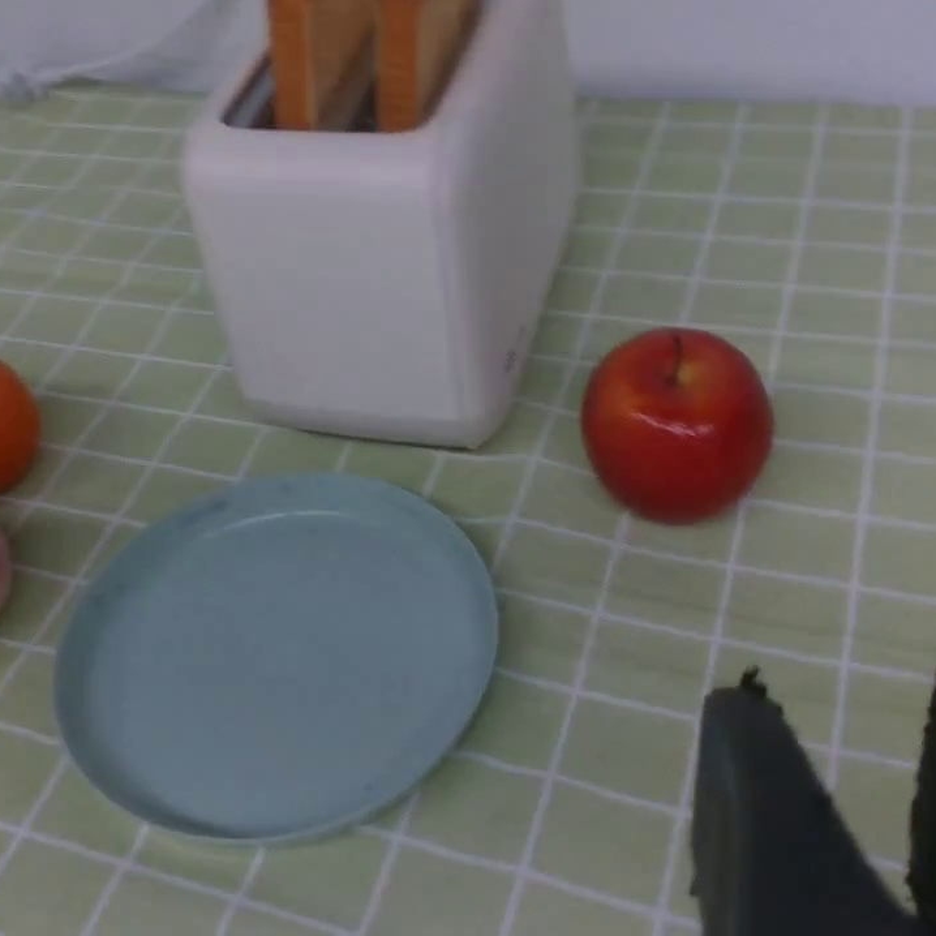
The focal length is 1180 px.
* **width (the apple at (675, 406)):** 7.6 centimeters
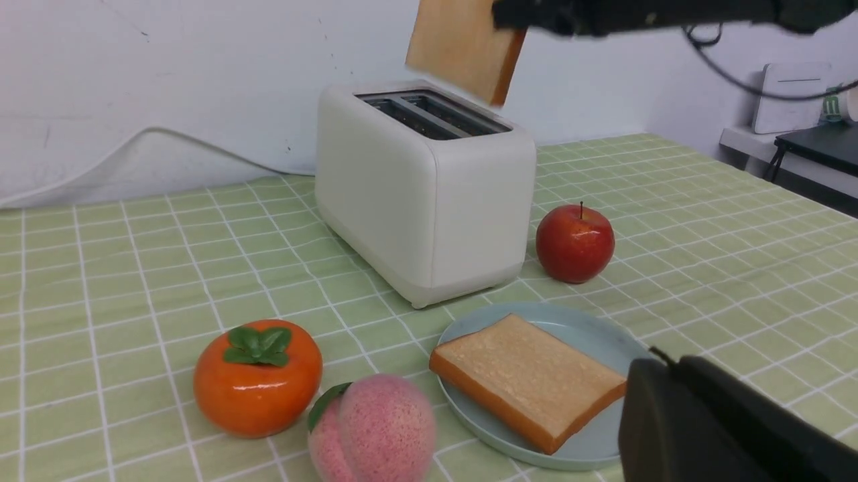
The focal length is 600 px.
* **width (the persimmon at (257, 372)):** 7.7 centimeters
